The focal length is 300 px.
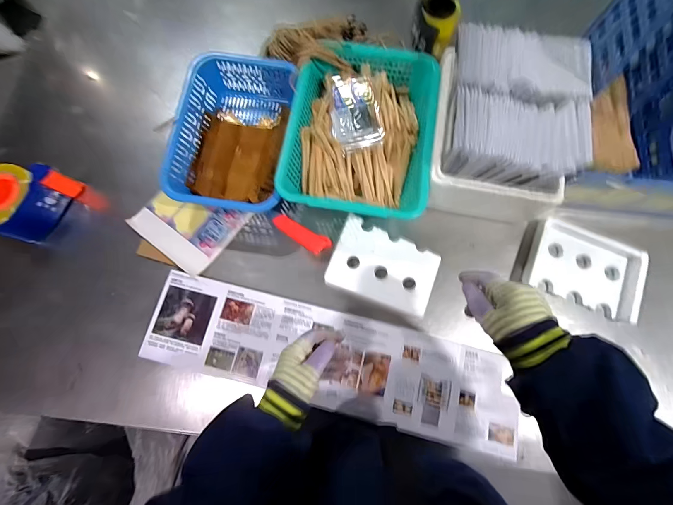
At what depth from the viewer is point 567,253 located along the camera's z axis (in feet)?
1.95

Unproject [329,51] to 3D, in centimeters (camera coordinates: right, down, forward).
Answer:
(-1.3, -39.2, 58.6)

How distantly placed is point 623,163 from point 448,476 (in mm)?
548

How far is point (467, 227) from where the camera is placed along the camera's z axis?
61.9 cm

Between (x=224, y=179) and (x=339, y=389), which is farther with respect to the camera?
(x=224, y=179)

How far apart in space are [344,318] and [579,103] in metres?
0.53

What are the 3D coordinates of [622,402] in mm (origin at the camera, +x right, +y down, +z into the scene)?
(257, 135, 269)

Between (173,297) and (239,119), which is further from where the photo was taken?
(239,119)

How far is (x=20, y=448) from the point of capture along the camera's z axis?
2.349 ft

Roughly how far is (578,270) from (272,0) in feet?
3.18

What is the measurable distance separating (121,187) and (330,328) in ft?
1.87

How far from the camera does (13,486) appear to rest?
69.9 centimetres

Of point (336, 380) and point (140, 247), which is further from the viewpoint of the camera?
point (140, 247)

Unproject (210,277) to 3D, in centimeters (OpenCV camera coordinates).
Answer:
(-25.1, 4.9, 59.7)

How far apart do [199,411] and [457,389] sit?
456 mm

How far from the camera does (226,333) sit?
55.6cm

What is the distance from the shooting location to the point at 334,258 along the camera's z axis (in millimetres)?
573

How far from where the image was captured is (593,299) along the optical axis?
574 mm

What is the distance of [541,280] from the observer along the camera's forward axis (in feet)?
1.92

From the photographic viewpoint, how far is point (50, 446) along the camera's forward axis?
75.0 cm

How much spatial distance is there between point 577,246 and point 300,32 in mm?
731
